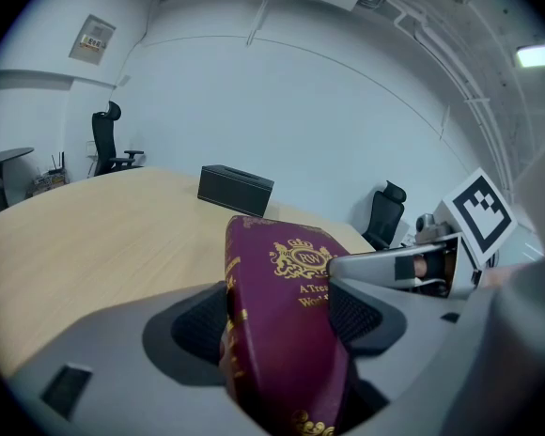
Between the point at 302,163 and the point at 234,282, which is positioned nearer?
the point at 234,282

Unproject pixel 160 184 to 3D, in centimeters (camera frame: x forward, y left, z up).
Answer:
(38.6, 36.6, 10.5)

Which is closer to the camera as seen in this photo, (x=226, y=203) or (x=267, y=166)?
(x=226, y=203)

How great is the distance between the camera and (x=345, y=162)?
4.104 ft

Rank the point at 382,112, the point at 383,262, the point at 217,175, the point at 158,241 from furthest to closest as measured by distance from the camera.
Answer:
the point at 382,112, the point at 217,175, the point at 158,241, the point at 383,262

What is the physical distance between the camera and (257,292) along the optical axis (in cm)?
10.0

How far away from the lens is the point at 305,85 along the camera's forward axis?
1005 millimetres

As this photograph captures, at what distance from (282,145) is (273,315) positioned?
1382 mm

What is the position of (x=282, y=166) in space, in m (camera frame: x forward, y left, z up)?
(1.315, -0.094, 0.498)

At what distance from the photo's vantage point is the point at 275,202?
598 millimetres

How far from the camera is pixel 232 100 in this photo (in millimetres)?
1092

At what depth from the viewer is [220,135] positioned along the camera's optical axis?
123.0cm

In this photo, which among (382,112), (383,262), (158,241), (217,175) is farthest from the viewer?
(382,112)

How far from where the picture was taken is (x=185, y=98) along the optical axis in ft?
3.514

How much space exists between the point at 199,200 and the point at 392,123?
1.890 metres

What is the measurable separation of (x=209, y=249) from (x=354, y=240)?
0.495 metres

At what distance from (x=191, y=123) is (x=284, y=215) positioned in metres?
1.484

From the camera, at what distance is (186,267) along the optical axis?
0.181m

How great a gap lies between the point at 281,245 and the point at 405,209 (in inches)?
81.57

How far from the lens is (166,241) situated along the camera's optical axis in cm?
20.7

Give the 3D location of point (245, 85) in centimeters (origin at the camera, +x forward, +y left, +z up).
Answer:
(102.9, 26.9, 126.9)

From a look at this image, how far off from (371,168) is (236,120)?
4.795 feet
